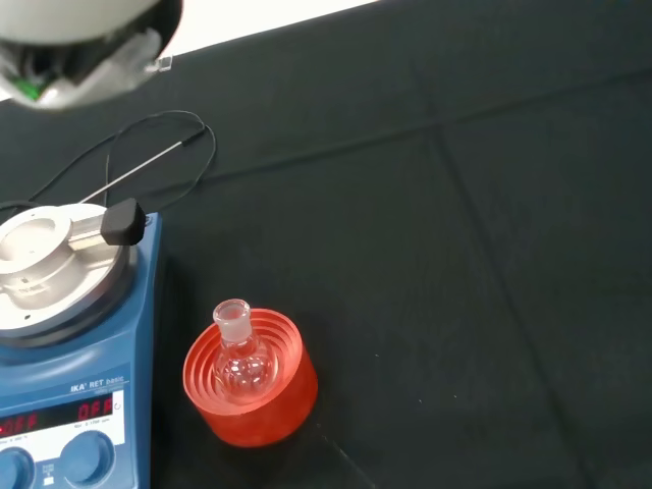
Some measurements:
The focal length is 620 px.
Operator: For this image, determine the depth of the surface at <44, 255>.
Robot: 498 millimeters
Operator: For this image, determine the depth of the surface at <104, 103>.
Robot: 906 millimeters
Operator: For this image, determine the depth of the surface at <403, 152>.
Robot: 682 millimeters
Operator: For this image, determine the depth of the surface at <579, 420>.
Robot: 435 millimeters
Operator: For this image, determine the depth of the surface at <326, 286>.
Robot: 570 millimeters
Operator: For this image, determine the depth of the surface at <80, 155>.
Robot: 819 millimeters
